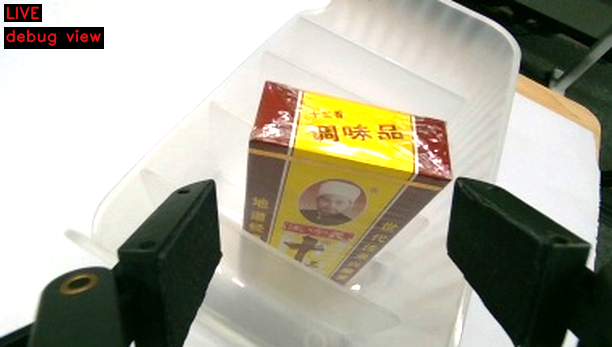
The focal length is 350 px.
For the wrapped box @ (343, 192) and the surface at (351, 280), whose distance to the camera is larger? surface at (351, 280)
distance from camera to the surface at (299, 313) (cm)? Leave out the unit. 19.5
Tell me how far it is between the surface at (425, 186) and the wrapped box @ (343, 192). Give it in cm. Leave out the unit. 2.6
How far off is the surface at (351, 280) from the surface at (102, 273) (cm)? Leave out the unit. 16.2
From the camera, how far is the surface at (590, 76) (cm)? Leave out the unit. 176.7
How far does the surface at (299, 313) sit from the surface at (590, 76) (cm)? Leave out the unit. 220.5
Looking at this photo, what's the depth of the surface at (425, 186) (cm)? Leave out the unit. 10.7
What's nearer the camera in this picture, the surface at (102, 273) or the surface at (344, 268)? surface at (102, 273)
